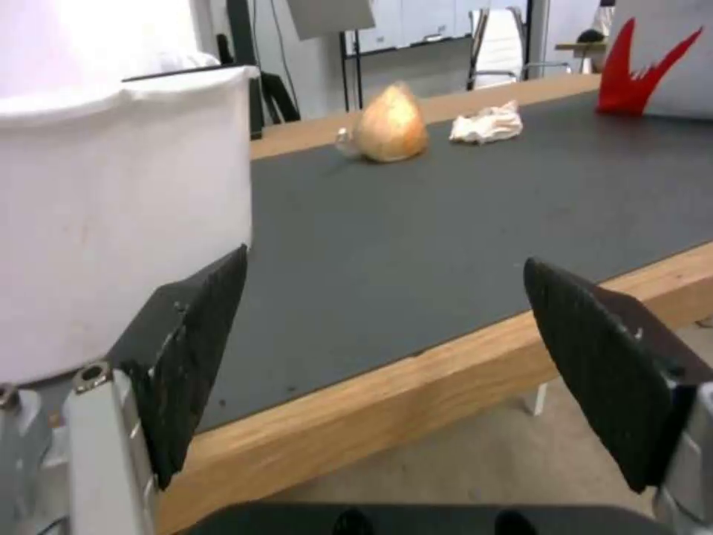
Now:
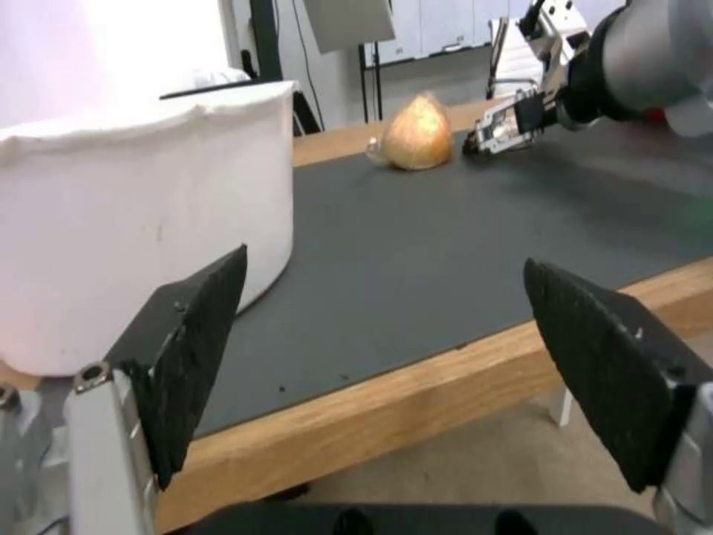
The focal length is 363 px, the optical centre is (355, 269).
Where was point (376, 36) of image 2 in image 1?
[356, 23]
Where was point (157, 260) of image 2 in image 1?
[85, 262]
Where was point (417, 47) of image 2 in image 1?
[398, 36]
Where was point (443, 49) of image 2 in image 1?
[425, 39]
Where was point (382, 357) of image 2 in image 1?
[338, 366]
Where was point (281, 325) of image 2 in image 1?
[233, 331]
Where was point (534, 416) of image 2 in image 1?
[510, 406]
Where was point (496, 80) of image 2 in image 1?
[477, 72]
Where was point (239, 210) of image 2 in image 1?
[183, 206]
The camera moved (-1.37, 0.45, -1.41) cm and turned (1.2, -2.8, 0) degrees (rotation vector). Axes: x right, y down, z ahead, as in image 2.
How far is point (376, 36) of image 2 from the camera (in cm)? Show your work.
Same point in image 1: (356, 23)
Lens distortion: small, but non-square pixels can throw off triangulation
Depth ~ 176.5 cm
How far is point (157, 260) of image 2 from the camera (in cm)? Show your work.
Same point in image 1: (85, 262)
Lens distortion: small
Without the rotation = (85, 262) rotated by (-1.2, 2.8, 0) degrees = (112, 270)
Disparity in x = 112 - 157 = -45 px
Pixels from centre = 112 - 355 = -243 px
Depth = (focal length * move right - pixels from centre * move ahead) / disparity = (363 * (-1.37) - (-243) * (-1.41)) / (-45) = (-497.31 - 342.63) / (-45) = -839.94 / (-45) = 18.7 cm
